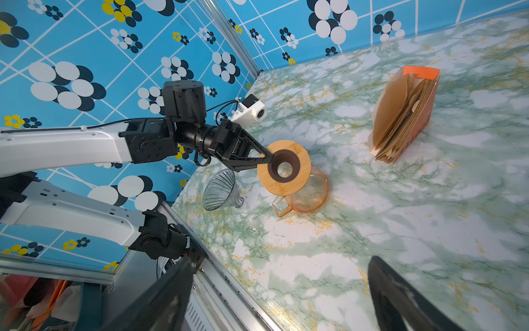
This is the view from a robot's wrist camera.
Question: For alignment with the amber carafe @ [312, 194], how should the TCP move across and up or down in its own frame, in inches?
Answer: Right by 3.1 inches, down by 6.4 inches

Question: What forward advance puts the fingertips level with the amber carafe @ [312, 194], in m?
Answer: 0.276 metres

